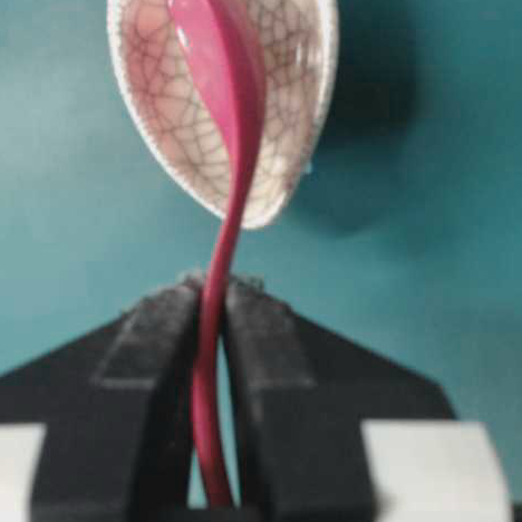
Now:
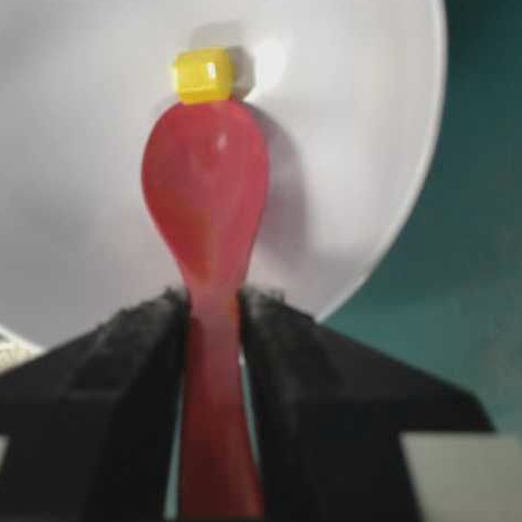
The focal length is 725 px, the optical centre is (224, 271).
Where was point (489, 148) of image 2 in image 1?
out of view
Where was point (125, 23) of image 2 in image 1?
out of view
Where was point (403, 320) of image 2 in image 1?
out of view
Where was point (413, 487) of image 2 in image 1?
on the gripper
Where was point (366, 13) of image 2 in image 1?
out of view
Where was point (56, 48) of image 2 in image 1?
out of view
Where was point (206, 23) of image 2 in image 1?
out of view
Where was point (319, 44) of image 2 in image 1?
out of view
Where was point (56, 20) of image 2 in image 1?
out of view
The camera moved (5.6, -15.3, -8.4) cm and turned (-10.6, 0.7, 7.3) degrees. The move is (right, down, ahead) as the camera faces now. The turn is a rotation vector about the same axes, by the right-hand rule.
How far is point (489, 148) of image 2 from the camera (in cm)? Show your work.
Match in image 1: out of view, so can't triangulate
Depth by eye ≈ 22.4 cm
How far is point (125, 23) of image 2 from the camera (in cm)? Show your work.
Match in image 1: out of view, so can't triangulate
Depth by eye ≈ 22.3 cm
